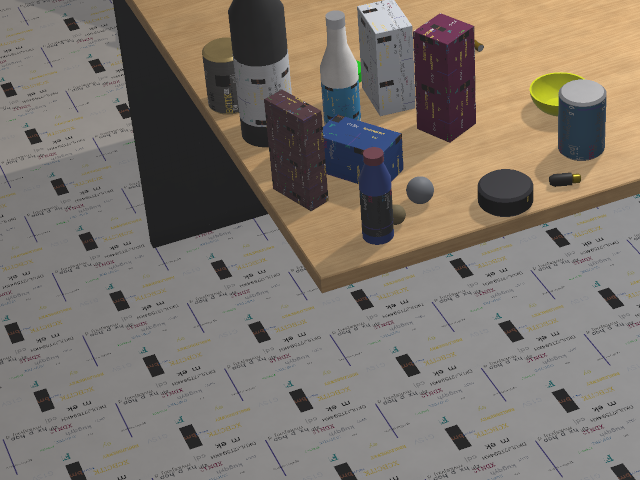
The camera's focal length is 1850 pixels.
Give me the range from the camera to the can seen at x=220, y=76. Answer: Roughly 304 centimeters.
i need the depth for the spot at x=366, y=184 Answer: The depth is 272 centimeters.
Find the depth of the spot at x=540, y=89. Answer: 305 centimeters or so.
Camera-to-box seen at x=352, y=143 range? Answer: That's 287 centimeters.
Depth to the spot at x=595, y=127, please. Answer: That's 288 centimeters.
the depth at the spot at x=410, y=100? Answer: Maybe 305 centimeters.
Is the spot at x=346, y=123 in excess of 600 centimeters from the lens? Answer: no
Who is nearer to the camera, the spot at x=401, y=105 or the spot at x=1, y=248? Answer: Going with the spot at x=401, y=105.
